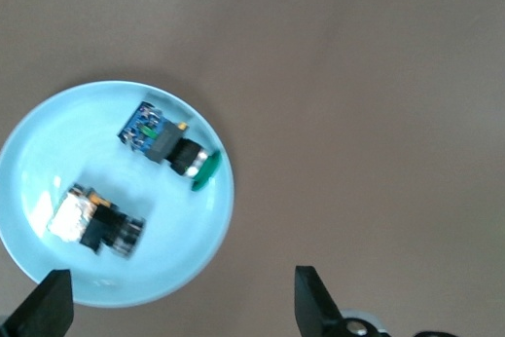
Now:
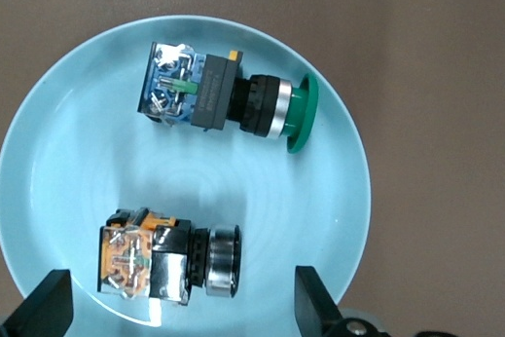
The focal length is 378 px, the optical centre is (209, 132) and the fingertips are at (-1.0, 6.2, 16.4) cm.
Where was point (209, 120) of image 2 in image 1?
[155, 157]
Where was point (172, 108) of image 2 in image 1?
[137, 141]
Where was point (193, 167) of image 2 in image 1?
[132, 174]
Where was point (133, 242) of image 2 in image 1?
[83, 208]
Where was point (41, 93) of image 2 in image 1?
[61, 98]
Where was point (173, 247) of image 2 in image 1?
[102, 218]
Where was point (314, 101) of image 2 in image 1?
[215, 169]
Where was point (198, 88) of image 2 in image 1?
[156, 136]
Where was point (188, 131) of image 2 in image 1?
[139, 154]
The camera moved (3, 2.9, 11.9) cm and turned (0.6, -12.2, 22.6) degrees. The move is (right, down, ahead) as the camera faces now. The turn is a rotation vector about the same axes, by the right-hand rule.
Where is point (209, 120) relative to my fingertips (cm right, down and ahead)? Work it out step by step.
Same point in image 1: (155, 157)
Lens distortion: small
With the camera's turn undone = (155, 157) rotated by (-0.6, 12.2, -22.6) degrees = (248, 164)
Shift in y = 164 - 120 = 44 px
Pixels from centre = 164 - 132 = 32 px
Depth = (focal length * move down - pixels from centre * move ahead) / shift = (378 * 2.9 - 32 * 11.9) / 44 = (1096.2 - 380.8) / 44 = 715.4 / 44 = 16.3 cm
Right of the camera = (x - centre x) * depth / focal length = (209 - 209) * 16.3 / 378 = 0.0 cm
Down from the camera = (y - centre y) * depth / focal length = (120 - 132) * 16.3 / 378 = -0.5 cm
Offset = (right, down, depth) - fingertips = (0.0, -0.5, 16.3) - (-1.0, 6.2, 16.4) = (1.0, -6.7, -0.1) cm
Between the fingers? no
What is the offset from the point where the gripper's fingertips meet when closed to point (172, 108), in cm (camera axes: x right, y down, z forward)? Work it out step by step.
Same point in image 1: (137, 141)
Lens distortion: small
With the camera's turn undone = (137, 141) rotated by (-0.6, 12.2, -22.6) degrees = (226, 156)
Shift in x = 226 - 172 = 54 px
Pixels from centre = 226 - 209 = 17 px
Depth = (focal length * move right - pixels from centre * move ahead) / shift = (378 * 3 - 17 * 11.9) / 54 = (1134 - 202.3) / 54 = 931.7 / 54 = 17.3 cm
Right of the camera = (x - centre x) * depth / focal length = (172 - 209) * 17.3 / 378 = -1.7 cm
Down from the camera = (y - centre y) * depth / focal length = (108 - 132) * 17.3 / 378 = -1.1 cm
Offset = (right, down, depth) - fingertips = (-1.7, -1.1, 17.3) - (-1.0, 6.2, 16.4) = (-0.7, -7.3, 0.9) cm
Between the fingers? no
